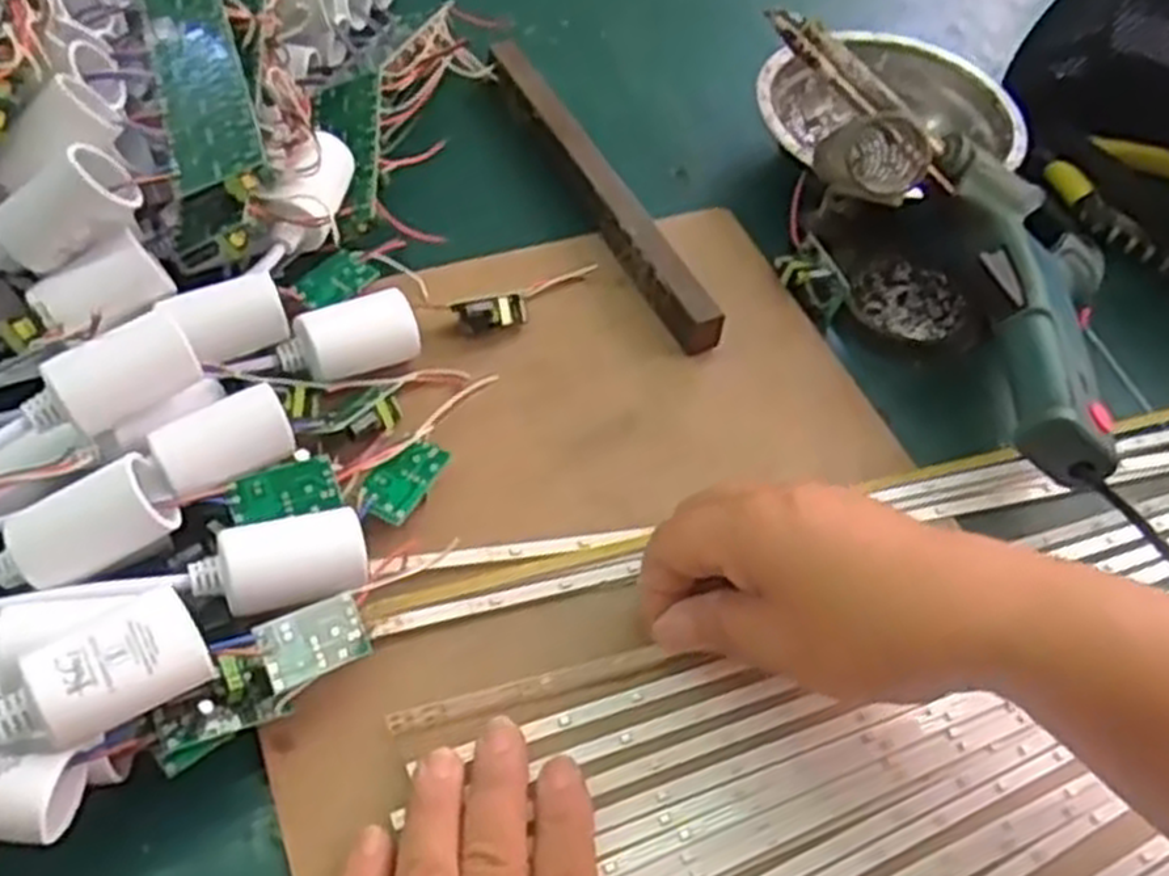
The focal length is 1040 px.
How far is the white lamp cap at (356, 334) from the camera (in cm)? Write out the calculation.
Endpoints: (298, 354), (416, 318)
True size ≈ 4.9 cm
Size in pixels = √((416 - 298)² + (354 - 318)²) = 123 px
Distance from the camera = focal length × true size / size in pixels = 1040 × 4.9 / 123 = 41.4 cm
